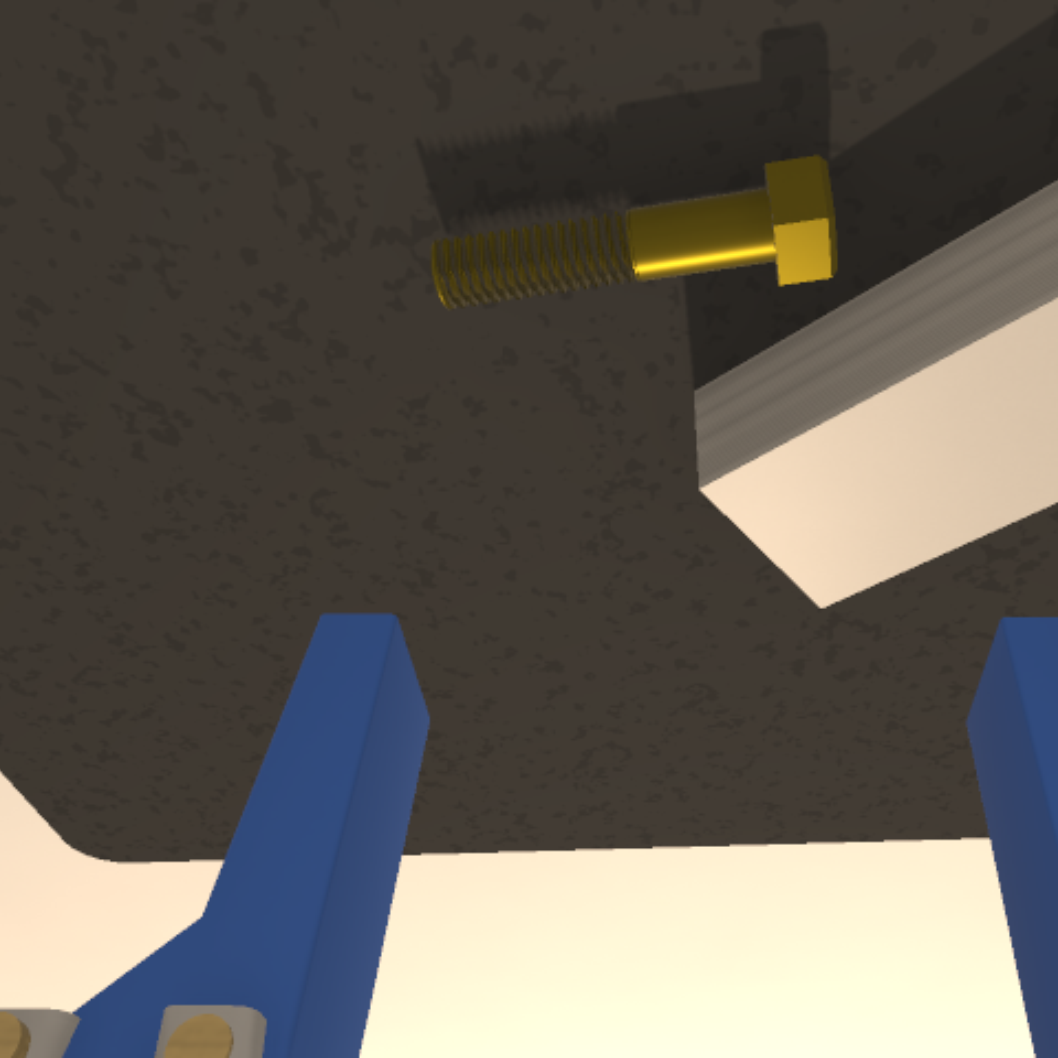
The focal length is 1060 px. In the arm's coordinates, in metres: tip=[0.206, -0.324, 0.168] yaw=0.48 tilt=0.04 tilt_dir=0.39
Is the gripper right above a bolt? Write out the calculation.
Bolt: pixel (653, 243)
Where the gripper would land: (680, 291)
Error right in the picture ≈ -0.003 m
Error up in the picture ≈ 0.015 m
Picture right, in the arm's axes = (cos(yaw), sin(yaw)) = (cos(0.48), sin(0.48)) = (0.887, 0.462)
Picture up, in the arm's axes = (-sin(yaw), cos(yaw)) = (-0.462, 0.887)
Move = error right × picture right + error up × picture up = -0.003 × (0.887, 0.462) + 0.015 × (-0.462, 0.887) = (-0.010, 0.012) m
Goal = tip + move = (0.206, -0.324) + (-0.010, 0.012) = (0.196, -0.312) m
Distance to move = √((-0.010)² + 0.012²) = 0.016 m
Lined up (within 0.02 m)? 0.016 < 0.02, so yes
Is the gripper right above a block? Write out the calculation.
Block: pixel (999, 373)
Where the gripper would land: (680, 291)
Error right in the picture ≈ 0.043 m
Error up in the picture ≈ 0.001 m
Picture right, in the arm's axes = (cos(yaw), sin(yaw)) = (cos(0.48), sin(0.48)) = (0.887, 0.462)
Picture up, in the arm's axes = (-sin(yaw), cos(yaw)) = (-0.462, 0.887)
Move = error right × picture right + error up × picture up = 0.043 × (0.887, 0.462) + 0.001 × (-0.462, 0.887) = (0.038, 0.021) m
Goal = tip + move = (0.206, -0.324) + (0.038, 0.021) = (0.244, -0.303) m
Distance to move = √(0.038² + 0.021²) = 0.043 m
Lined up (within 0.02 m)? 0.043 ≥ 0.02, so no
